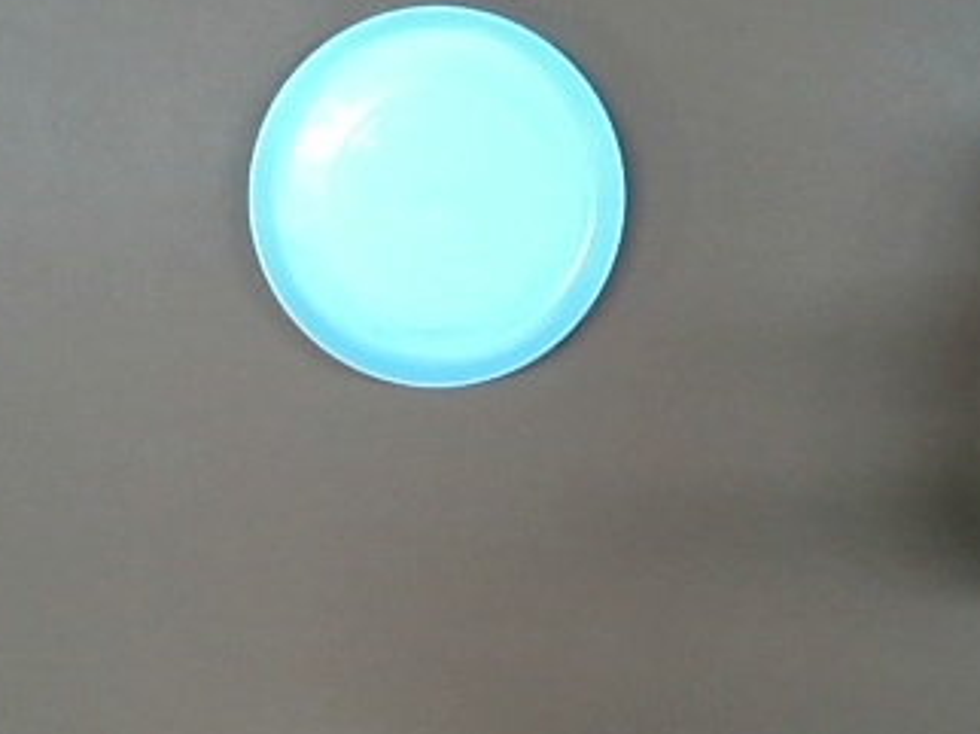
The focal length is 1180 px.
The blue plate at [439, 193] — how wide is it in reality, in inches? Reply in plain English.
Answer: The blue plate at [439, 193] is roughly 7.4 in across.
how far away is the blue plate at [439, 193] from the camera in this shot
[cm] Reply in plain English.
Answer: The camera is separated from the blue plate at [439, 193] by 59.3 cm.
